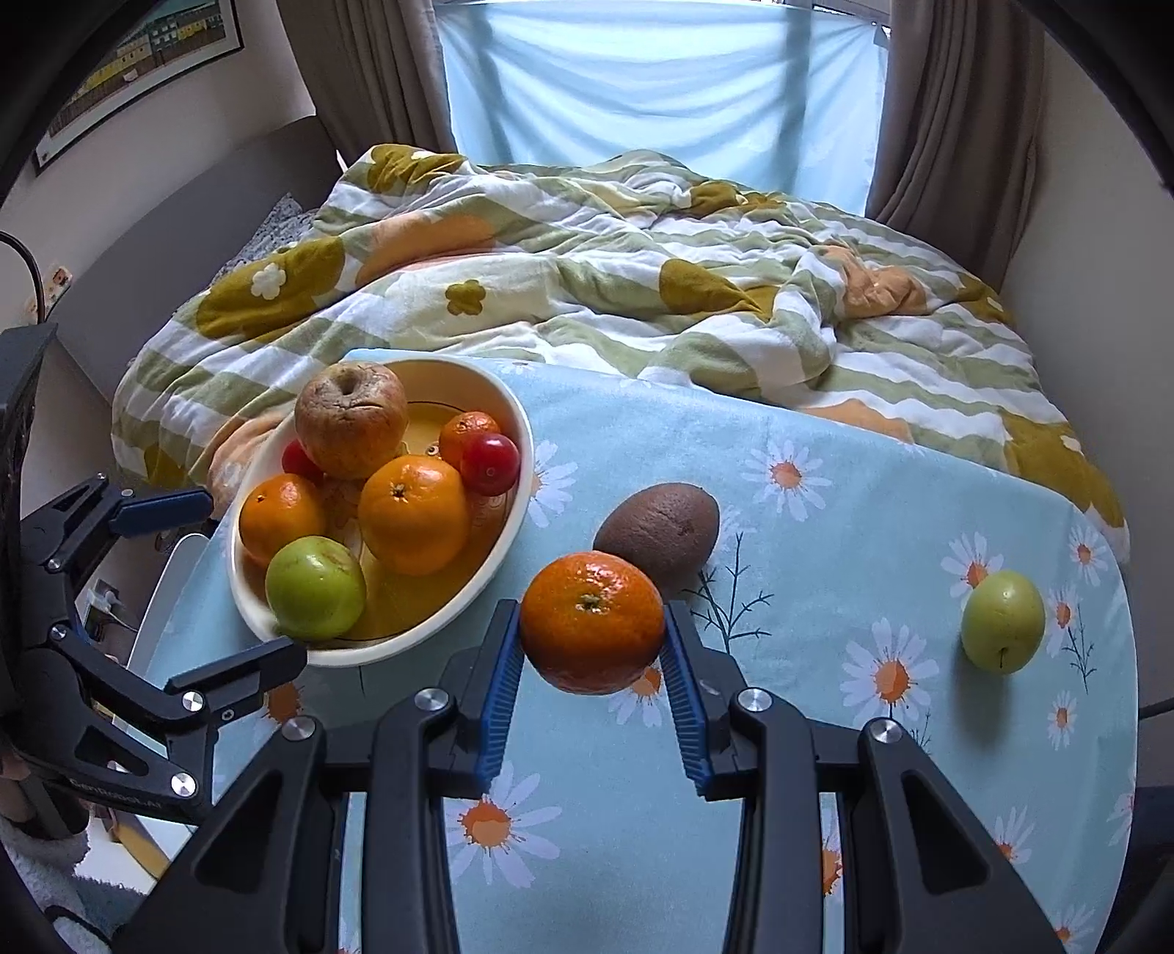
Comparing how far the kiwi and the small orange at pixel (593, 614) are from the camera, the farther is the kiwi.
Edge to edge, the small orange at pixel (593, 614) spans 3.4 centimetres.
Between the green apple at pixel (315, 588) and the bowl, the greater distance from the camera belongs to the bowl.
